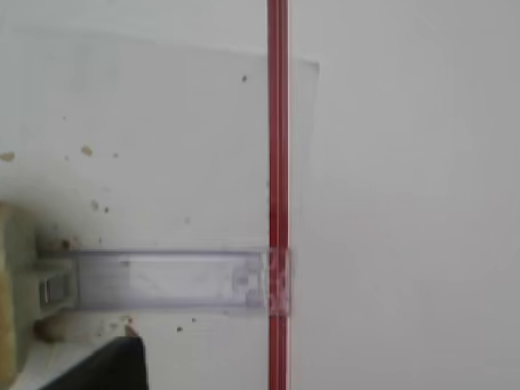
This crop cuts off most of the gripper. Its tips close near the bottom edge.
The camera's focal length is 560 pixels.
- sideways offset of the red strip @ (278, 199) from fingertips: Left by 0.03 meters
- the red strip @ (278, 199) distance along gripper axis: 0.20 meters
